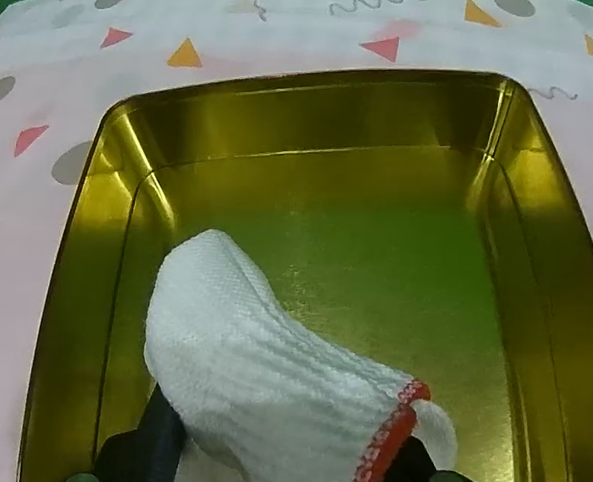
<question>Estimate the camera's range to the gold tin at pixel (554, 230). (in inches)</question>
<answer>5.9</answer>
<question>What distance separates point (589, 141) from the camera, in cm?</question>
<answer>21.3</answer>
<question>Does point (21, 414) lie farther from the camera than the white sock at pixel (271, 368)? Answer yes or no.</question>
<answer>yes</answer>
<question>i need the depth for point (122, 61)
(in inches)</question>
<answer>11.0</answer>
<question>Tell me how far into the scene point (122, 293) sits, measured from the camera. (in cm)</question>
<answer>18.3</answer>
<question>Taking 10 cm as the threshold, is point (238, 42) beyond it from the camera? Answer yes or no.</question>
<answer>yes</answer>
